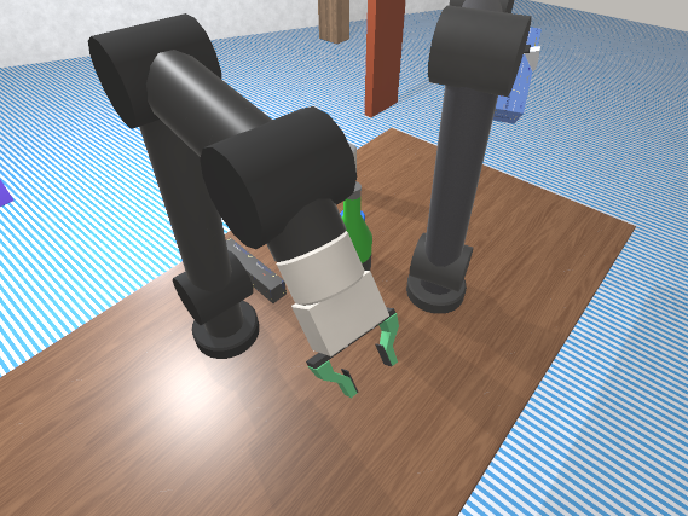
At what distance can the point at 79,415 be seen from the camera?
78.8 cm

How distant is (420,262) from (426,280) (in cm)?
5.3

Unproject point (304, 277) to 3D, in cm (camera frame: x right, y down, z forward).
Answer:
(-3.5, 1.7, 40.0)

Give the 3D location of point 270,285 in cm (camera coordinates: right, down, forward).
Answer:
(-15.3, 5.8, 93.8)

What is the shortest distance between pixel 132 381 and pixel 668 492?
1.448 m

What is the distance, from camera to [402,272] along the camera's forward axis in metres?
1.023

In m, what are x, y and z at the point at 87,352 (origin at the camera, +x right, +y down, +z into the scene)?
(-0.499, 0.184, 0.878)

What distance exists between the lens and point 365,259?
835 millimetres

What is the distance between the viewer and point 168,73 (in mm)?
444

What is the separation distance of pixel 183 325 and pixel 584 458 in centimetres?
122.0

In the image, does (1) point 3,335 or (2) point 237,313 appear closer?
(2) point 237,313

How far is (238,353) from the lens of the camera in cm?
86.4

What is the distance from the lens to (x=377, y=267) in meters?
1.034

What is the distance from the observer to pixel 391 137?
56.72 inches

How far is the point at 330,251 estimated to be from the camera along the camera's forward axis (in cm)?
39.7

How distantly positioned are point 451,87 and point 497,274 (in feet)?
1.765

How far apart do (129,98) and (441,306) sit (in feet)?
2.218

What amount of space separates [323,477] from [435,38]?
2.141 feet

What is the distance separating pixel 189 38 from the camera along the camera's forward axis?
18.67 inches

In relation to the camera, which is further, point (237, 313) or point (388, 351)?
point (237, 313)

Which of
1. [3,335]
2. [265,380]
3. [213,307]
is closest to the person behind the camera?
[213,307]

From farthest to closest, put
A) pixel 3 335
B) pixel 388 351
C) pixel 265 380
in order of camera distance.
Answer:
pixel 3 335, pixel 265 380, pixel 388 351
